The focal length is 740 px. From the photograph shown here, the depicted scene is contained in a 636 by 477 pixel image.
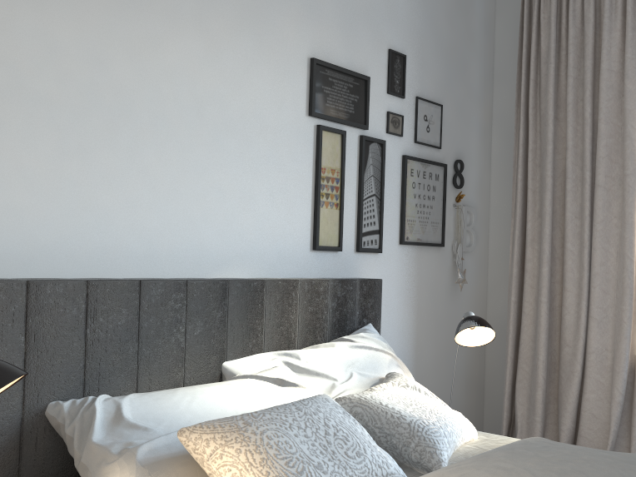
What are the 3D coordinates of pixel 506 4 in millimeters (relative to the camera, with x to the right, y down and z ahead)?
(1036, -1285, 4022)

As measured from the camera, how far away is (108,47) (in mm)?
2273

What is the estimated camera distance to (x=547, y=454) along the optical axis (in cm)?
199

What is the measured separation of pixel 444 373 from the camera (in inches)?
146

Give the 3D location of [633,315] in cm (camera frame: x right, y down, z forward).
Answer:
(144, 35, 329)

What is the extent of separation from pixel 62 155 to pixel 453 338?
7.45 feet

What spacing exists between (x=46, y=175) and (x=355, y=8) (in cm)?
160

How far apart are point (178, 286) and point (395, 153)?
1.46 m

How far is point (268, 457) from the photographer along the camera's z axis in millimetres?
1663

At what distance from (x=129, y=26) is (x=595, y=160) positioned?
224 centimetres

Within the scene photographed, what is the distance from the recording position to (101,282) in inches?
81.6

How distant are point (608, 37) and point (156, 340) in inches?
98.4

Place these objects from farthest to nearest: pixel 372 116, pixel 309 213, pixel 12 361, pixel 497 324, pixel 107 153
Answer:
pixel 497 324 > pixel 372 116 > pixel 309 213 > pixel 107 153 > pixel 12 361

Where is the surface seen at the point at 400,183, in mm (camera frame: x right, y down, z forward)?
(384, -254, 3408)

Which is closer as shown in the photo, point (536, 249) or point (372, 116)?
point (372, 116)

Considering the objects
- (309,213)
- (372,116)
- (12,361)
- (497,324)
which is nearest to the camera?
(12,361)

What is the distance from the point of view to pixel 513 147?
13.0 feet

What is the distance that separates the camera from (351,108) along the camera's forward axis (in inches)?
123

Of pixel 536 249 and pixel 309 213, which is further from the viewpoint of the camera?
pixel 536 249

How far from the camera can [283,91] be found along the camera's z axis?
2.83m

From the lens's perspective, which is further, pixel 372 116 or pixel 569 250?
pixel 569 250

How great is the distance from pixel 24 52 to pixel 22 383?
0.90 meters

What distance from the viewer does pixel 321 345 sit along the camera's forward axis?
264 centimetres
